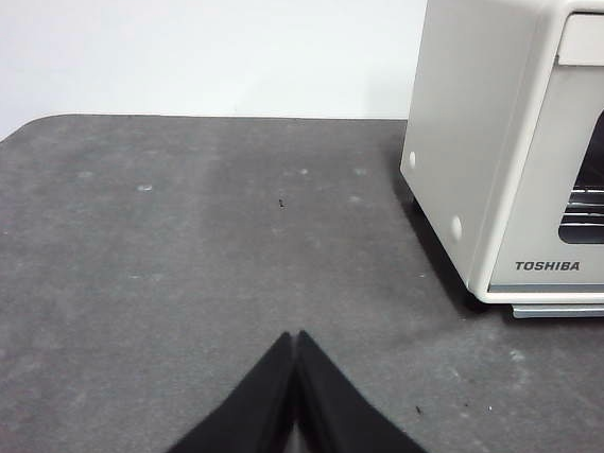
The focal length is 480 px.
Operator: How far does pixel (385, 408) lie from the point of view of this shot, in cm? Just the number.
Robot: 26.9
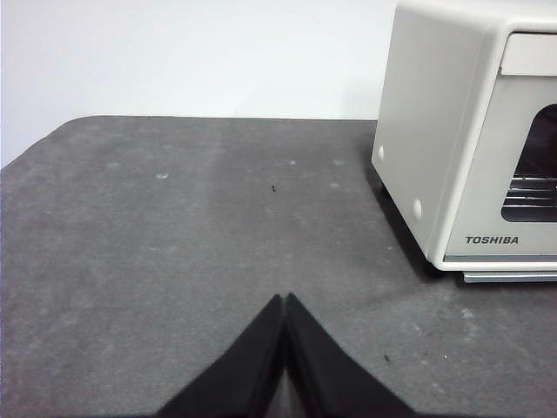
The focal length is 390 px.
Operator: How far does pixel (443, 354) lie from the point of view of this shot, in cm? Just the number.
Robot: 27.4
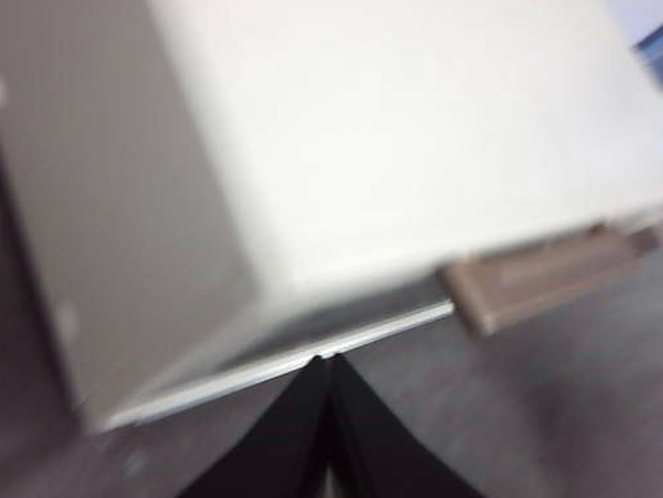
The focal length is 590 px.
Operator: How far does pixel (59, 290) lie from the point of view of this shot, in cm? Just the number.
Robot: 24.9
